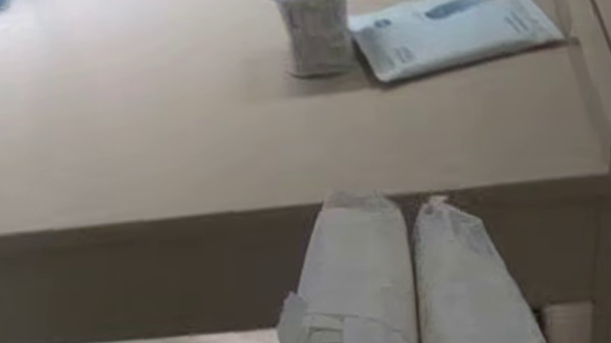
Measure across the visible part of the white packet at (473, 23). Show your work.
Actual size ≈ 11.8 cm
Endpoints: (363, 52), (537, 7)
Size in the image = sqrt((537 - 363)^2 + (52 - 7)^2) = 180 px
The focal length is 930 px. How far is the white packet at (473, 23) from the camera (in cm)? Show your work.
Distance = focal length * actual size / size in the image = 930 * 11.8 / 180 = 61.0 cm
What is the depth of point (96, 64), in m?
0.653
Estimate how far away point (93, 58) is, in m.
0.657
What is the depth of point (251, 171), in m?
0.526
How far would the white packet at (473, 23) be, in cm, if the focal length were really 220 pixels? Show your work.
Distance = focal length * actual size / size in the image = 220 * 11.8 / 180 = 14.4 cm
